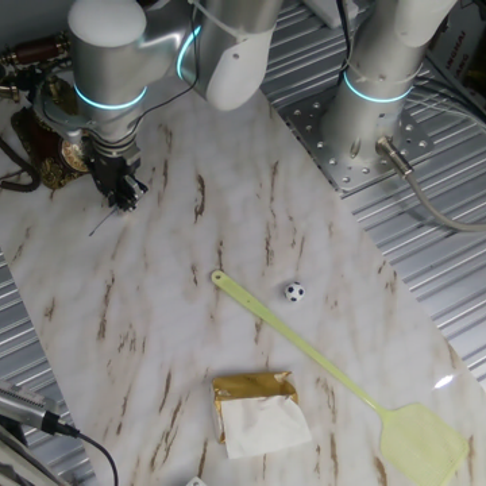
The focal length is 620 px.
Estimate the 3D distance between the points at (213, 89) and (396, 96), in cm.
41.8
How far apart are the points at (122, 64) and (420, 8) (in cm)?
43.8
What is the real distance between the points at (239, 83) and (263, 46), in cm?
5.5
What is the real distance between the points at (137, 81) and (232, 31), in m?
0.159
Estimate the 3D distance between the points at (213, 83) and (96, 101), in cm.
16.9
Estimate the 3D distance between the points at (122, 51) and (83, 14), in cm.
6.7
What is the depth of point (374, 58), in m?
1.014
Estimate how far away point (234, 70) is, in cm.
79.2
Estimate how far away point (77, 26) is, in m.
0.753
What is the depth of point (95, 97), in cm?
84.6
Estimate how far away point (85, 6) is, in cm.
73.2
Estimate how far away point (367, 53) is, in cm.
101.7
